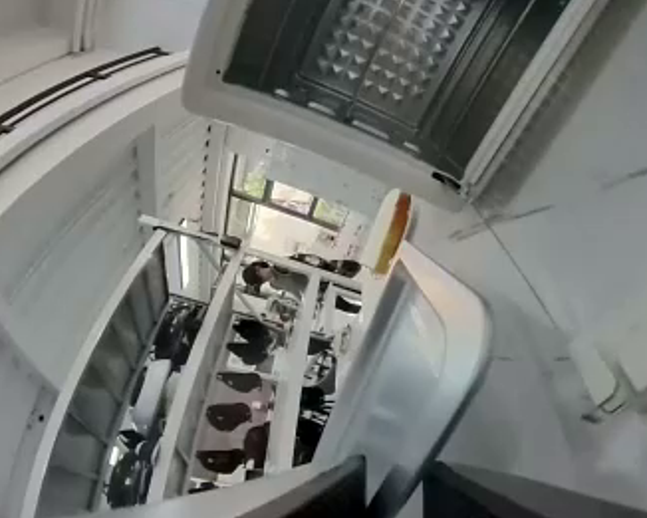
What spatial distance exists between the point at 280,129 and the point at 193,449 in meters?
1.669

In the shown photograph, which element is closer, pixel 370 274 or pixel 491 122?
pixel 491 122

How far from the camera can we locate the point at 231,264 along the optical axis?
1.565 meters

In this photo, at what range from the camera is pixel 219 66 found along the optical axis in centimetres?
21.9

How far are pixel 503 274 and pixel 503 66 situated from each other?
191mm

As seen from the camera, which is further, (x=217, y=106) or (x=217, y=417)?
(x=217, y=417)

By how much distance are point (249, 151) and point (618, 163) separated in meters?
4.796

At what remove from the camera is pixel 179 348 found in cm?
123.6

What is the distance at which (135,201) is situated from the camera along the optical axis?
10.311ft

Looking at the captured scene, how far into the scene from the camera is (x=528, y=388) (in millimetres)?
136

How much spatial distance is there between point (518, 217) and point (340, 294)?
253.1 centimetres

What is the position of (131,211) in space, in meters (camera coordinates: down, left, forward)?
(-0.550, 2.030, 3.117)

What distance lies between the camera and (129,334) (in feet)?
4.797

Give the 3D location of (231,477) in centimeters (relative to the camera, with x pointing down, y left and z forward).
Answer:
(111.7, 55.1, 135.2)

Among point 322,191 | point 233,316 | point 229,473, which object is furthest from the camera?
point 322,191

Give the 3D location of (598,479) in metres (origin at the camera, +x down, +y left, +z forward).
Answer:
(0.094, -0.118, 0.073)

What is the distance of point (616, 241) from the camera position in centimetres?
11.4

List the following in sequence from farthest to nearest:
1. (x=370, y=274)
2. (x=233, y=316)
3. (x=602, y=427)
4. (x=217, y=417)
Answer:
1. (x=233, y=316)
2. (x=217, y=417)
3. (x=370, y=274)
4. (x=602, y=427)

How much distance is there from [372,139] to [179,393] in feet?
3.806

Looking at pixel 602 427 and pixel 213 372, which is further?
pixel 213 372

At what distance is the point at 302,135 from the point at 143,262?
4.837 ft

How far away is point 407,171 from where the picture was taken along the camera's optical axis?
248 mm

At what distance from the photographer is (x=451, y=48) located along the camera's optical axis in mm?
381
